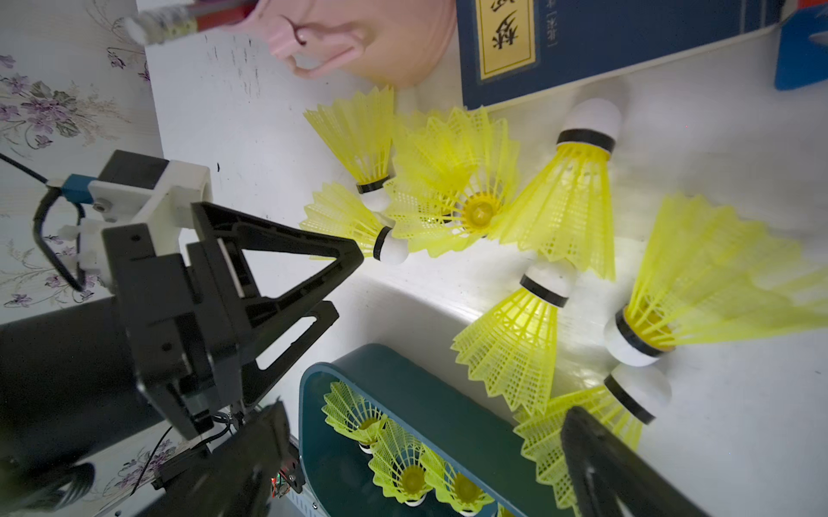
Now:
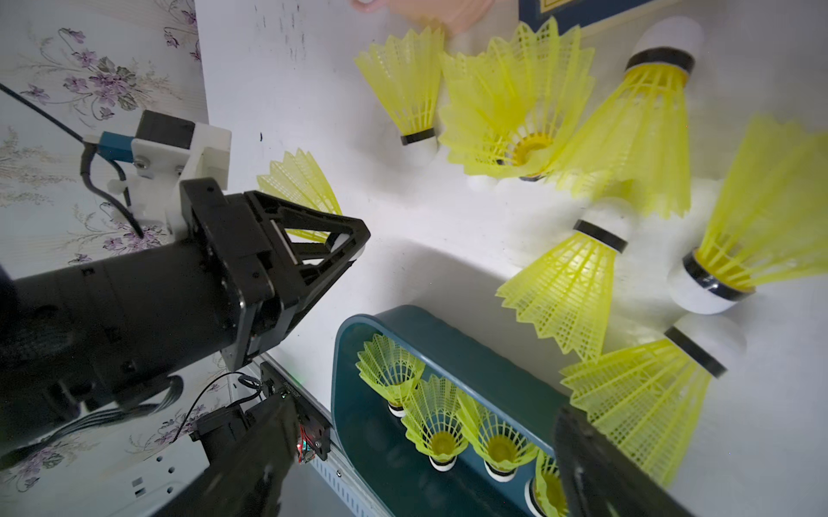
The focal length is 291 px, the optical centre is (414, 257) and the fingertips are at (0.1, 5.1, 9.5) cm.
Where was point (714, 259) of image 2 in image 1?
[639, 321]
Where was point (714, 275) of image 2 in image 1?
[639, 335]
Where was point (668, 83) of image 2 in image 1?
[592, 161]
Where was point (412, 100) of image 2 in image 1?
[365, 153]
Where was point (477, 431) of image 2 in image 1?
[443, 470]
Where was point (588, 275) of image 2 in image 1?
[533, 331]
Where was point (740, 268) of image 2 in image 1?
[661, 330]
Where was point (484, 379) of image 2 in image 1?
[443, 428]
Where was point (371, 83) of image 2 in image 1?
[324, 137]
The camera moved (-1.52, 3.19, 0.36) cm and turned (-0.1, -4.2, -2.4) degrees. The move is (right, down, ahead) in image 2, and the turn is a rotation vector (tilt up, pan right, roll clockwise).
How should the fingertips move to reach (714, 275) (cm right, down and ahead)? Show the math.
In image 1: (639, 335)
Lens distortion: small
With the camera's turn undone = (639, 335) rotated by (0.1, 4.2, 2.4) degrees = (671, 350)
Disparity in y = 350 − 275 = 75 px
Pixels from centre = 350 − 257 = 93 px
Depth = (focal length × move down − pixels from centre × move ahead) ÷ disparity = (291 × 3.19 − 93 × 0.36) ÷ 75 = (928.29 − 33.48) ÷ 75 = 894.81 ÷ 75 = 11.9 cm
Right of the camera = (x − centre x) × depth ÷ focal length = (714 − 414) × 11.9 ÷ 291 = 12.3 cm
Down from the camera = (y − centre y) × depth ÷ focal length = (275 − 257) × 11.9 ÷ 291 = 0.7 cm
From the fingertips = (right, down, depth) − fingertips = (12.3, 0.7, 11.9) − (0.1, 5.1, 9.5) = (12.2, -4.4, 2.4) cm
Would the fingertips close on that exact spot? no
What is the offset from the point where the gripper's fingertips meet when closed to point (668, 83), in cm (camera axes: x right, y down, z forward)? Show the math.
In image 1: (592, 161)
Lens distortion: small
With the camera's turn undone = (592, 161) rotated by (0.1, 4.2, 2.4) degrees = (627, 164)
Disparity in y = 164 − 83 = 81 px
Pixels from centre = 164 − 257 = -93 px
Depth = (focal length × move down − pixels from centre × move ahead) ÷ disparity = (291 × 3.19 − (-93) × 0.36) ÷ 81 = (928.29 − (-33.48)) ÷ 81 = 961.77 ÷ 81 = 11.9 cm
Right of the camera ≈ 10.4 cm
Down from the camera ≈ -6.7 cm
From the fingertips = (right, down, depth) − fingertips = (10.4, -6.7, 11.9) − (0.1, 5.1, 9.5) = (10.3, -11.8, 2.4) cm
Would the fingertips close on that exact spot? no
